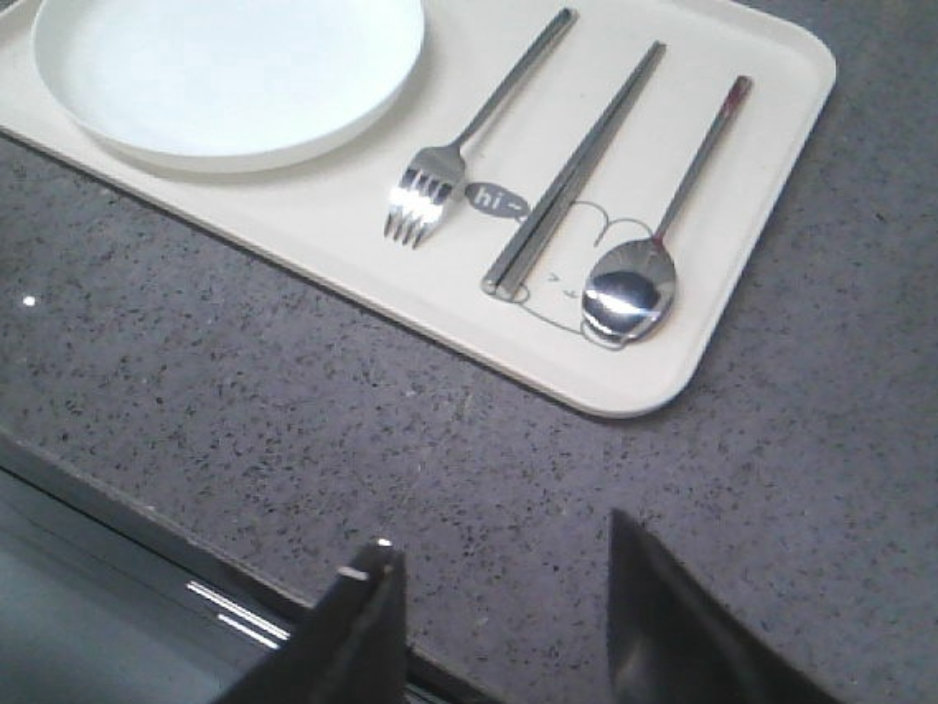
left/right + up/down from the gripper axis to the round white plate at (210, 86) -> Left: 14.2 centimeters and up: 6.4 centimeters
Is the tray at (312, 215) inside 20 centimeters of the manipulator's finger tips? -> No
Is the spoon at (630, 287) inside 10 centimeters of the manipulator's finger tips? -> No
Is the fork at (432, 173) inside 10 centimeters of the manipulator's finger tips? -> No
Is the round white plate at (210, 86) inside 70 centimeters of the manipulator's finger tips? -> Yes
